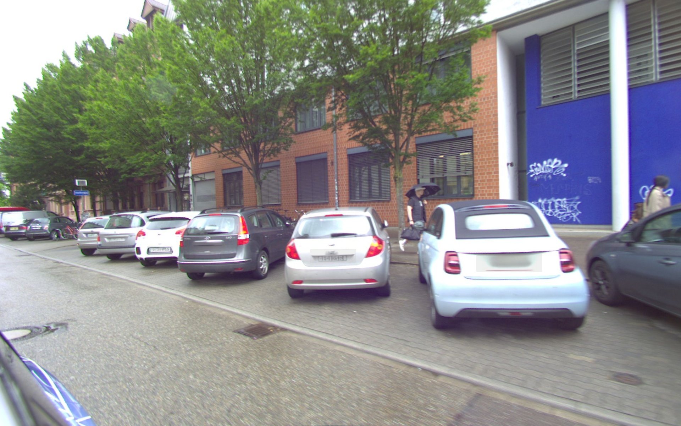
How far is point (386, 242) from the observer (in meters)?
5.56

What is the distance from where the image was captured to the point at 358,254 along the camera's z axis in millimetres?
5340

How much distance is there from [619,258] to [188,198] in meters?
26.6

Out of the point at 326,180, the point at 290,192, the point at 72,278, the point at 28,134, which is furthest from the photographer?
the point at 28,134

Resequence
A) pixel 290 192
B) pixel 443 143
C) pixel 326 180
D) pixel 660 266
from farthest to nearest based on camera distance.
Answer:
1. pixel 290 192
2. pixel 326 180
3. pixel 443 143
4. pixel 660 266

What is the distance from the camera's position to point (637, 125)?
34.9ft

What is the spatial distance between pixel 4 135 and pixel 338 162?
26872 mm

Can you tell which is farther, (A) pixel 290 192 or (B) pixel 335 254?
(A) pixel 290 192

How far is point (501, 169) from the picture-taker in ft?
41.8

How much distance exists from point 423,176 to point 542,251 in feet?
37.0

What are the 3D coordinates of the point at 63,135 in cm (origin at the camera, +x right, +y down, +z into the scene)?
(-1968, -535, 2560)

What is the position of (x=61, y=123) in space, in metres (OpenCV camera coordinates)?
(-17.42, -5.48, 22.56)

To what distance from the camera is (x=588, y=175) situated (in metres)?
11.7

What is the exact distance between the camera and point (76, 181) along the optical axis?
26.7 meters

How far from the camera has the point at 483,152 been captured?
12857 millimetres

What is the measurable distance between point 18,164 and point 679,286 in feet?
114

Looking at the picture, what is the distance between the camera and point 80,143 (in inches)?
932

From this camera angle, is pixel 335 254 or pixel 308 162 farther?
pixel 308 162

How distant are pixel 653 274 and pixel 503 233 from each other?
173 centimetres

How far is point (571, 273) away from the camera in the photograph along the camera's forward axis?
12.3ft

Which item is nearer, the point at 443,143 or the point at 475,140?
the point at 475,140

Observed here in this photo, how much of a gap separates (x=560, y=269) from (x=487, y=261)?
0.73 m

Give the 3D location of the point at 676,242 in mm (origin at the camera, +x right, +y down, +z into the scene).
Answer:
(3509, 309, 3638)
